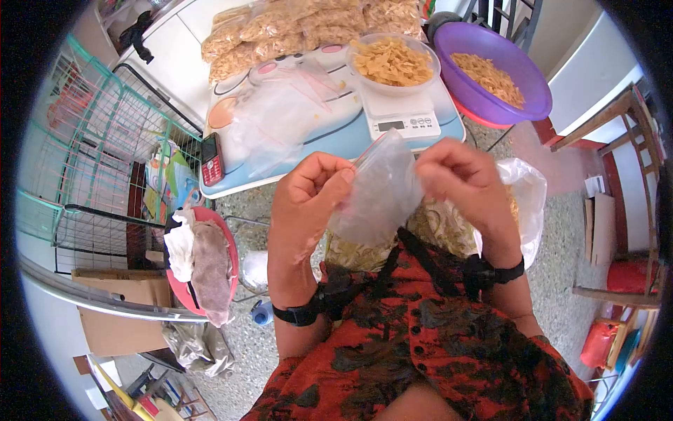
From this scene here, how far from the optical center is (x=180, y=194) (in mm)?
947

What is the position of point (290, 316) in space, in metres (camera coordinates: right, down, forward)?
(-0.070, 0.136, 0.247)

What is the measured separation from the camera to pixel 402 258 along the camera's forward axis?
0.39 metres

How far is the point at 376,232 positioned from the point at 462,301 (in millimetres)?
195

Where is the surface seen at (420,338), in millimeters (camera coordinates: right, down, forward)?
(85, 145, 204)

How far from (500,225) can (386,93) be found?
11.42 inches

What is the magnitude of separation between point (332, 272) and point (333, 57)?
48.9 cm

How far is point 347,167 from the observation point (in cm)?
22.2

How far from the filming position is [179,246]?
1.461ft

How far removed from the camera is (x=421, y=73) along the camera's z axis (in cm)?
32.3

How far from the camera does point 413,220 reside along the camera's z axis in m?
0.47

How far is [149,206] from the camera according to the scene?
1039mm

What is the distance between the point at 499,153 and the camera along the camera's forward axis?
0.91m

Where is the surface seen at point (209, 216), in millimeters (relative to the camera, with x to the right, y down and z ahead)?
(-368, 15, 505)

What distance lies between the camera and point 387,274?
1.189 feet

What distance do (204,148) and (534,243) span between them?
888 mm

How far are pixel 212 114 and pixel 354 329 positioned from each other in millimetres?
584
